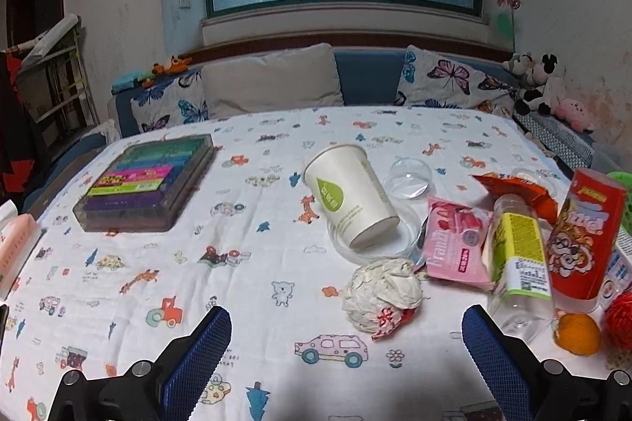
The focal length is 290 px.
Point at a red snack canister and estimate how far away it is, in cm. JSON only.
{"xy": [583, 237], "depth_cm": 17.6}
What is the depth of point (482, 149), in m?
0.46
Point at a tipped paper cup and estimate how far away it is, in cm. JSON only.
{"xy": [352, 200], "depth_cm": 24.5}
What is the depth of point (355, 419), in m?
0.16
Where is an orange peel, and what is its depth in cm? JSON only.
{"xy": [578, 332], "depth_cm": 17.2}
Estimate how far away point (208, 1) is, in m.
1.43
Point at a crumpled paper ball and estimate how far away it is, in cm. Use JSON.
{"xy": [383, 294], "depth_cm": 18.7}
